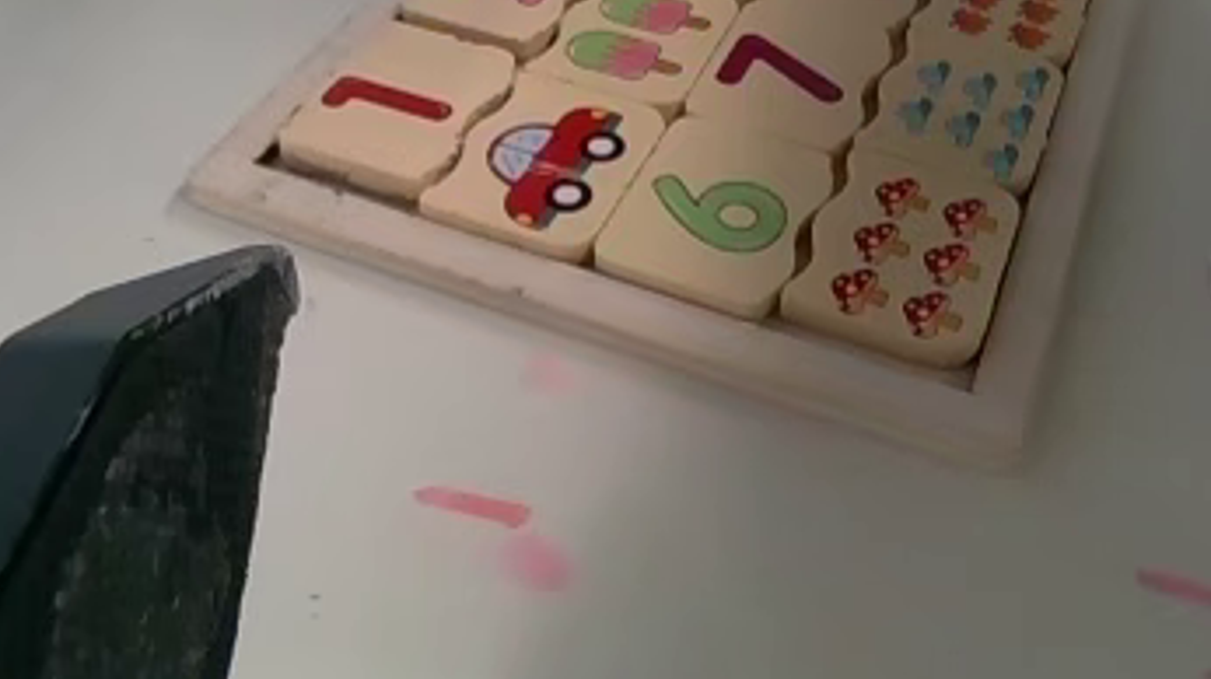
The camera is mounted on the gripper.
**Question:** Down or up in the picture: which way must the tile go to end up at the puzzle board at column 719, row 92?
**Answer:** up

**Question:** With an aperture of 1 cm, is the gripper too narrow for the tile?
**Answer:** Yes

